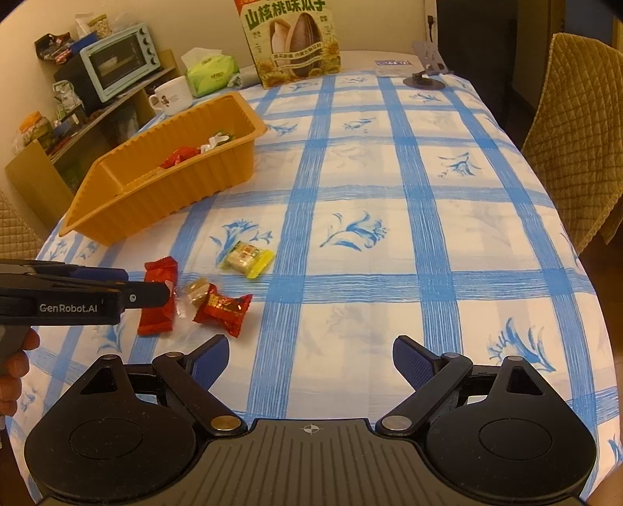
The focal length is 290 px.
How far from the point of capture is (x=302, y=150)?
0.352m

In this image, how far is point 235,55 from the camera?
1.077 m

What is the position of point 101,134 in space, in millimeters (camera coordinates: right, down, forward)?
(-1107, -709, 1117)

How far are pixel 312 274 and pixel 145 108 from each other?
1320 mm

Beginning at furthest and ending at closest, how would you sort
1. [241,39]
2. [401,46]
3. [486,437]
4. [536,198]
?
[241,39], [401,46], [536,198], [486,437]

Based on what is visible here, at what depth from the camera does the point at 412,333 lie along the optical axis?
7.42 inches

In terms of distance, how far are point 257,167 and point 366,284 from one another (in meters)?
0.216

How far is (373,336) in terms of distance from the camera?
0.193 m

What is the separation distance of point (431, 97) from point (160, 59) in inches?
55.67

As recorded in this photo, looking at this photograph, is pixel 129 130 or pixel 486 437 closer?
pixel 486 437

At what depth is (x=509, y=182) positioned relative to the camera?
262 millimetres

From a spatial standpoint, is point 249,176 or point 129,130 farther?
point 129,130

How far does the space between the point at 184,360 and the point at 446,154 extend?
344 millimetres

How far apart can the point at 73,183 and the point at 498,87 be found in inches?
70.38

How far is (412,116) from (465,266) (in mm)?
281

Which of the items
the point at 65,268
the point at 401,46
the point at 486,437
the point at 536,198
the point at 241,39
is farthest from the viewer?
the point at 241,39

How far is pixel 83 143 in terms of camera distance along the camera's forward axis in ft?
3.341

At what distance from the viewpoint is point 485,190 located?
259 mm

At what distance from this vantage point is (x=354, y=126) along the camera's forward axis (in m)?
0.373

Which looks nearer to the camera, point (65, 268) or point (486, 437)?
point (486, 437)

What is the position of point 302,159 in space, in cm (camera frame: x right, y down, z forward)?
(-1.0, -13.5, 34.0)

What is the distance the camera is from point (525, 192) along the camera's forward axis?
0.249 m

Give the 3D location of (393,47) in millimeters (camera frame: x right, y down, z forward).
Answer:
(356, -953, 947)
